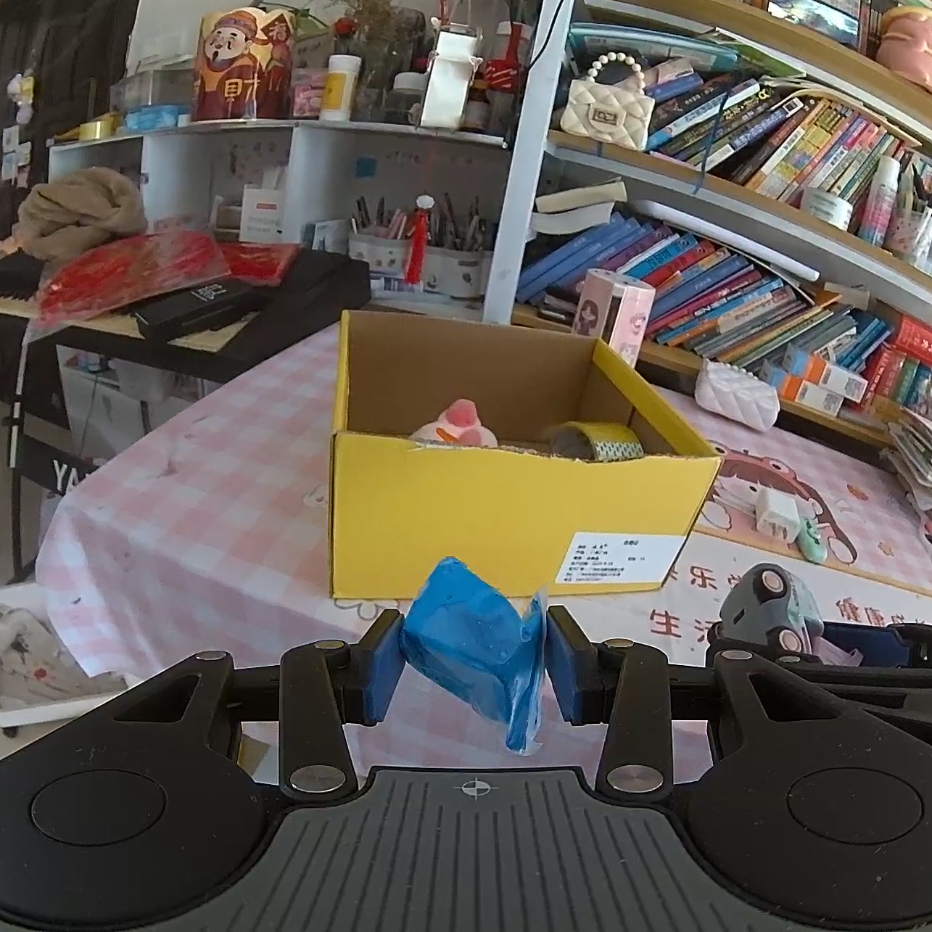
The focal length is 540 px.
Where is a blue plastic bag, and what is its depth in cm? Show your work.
Location: (462, 635)
Opposite edges: (404, 623), (541, 677)
Apparent size = √((541 - 404)² + (677 - 623)²) = 147 px
Physical size ≈ 3.7 cm
Depth = focal length · physical size / apparent size = 540 · 3.7 / 147 = 13.6 cm
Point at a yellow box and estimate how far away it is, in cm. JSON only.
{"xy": [410, 504], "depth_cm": 28.8}
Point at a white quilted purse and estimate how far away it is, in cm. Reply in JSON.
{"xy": [599, 112], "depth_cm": 59.3}
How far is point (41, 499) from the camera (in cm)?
104.9
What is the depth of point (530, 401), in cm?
50.6
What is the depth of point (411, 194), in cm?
96.3
